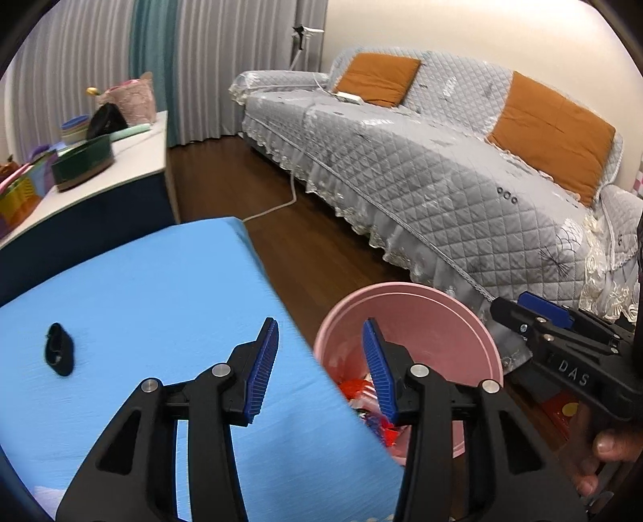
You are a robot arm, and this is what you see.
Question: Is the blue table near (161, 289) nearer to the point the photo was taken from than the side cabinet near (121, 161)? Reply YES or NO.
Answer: YES.

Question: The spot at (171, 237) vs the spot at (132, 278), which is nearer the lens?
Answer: The nearer one is the spot at (132, 278).

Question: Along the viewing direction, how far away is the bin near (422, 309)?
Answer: Somewhere near 35 centimetres.

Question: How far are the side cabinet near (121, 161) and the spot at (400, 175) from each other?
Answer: It's about 64 centimetres.

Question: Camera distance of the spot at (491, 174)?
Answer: It's 40 centimetres away.

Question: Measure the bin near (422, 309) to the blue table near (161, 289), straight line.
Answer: It's about 36 centimetres.

